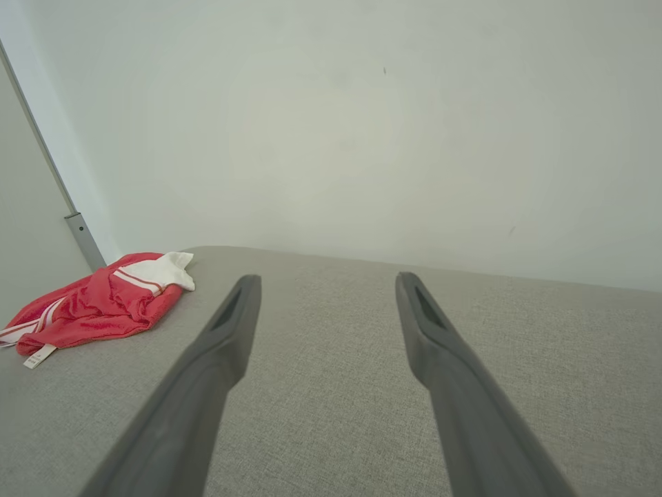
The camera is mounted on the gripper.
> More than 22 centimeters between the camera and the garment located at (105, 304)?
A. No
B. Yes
B. Yes
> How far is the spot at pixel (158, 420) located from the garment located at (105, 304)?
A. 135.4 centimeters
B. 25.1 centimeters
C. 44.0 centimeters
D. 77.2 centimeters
C. 44.0 centimeters
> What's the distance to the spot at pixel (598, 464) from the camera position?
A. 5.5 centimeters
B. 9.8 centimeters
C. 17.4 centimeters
C. 17.4 centimeters
